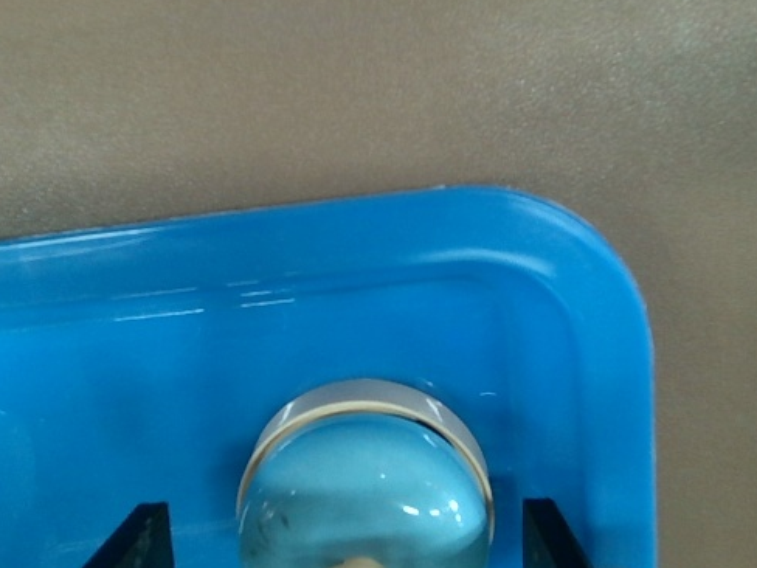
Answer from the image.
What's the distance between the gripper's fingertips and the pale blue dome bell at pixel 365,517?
4.4 cm

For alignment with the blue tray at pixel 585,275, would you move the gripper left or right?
right

